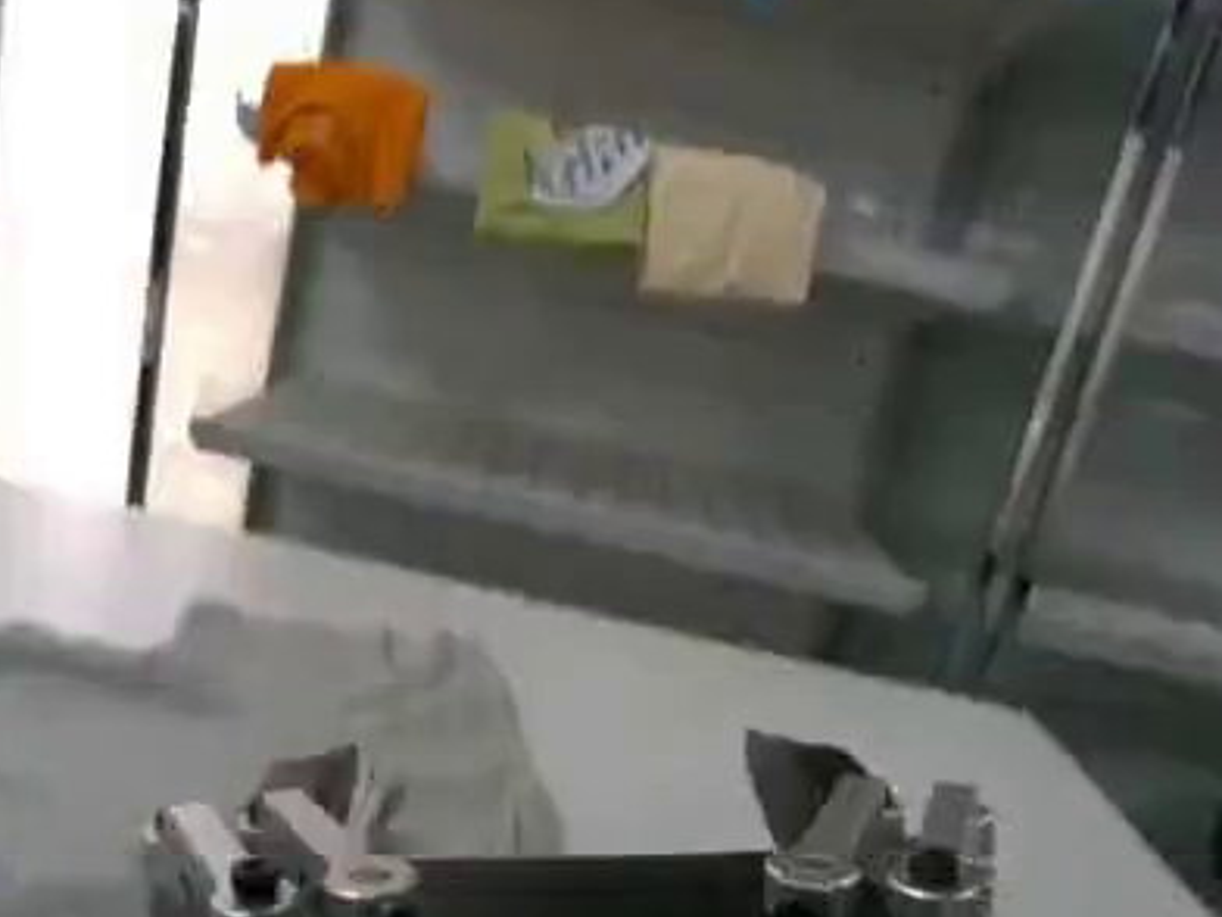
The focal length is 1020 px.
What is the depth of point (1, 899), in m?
0.32
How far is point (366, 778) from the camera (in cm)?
42.3
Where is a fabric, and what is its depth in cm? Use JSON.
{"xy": [519, 213], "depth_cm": 111.3}
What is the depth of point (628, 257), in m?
1.13
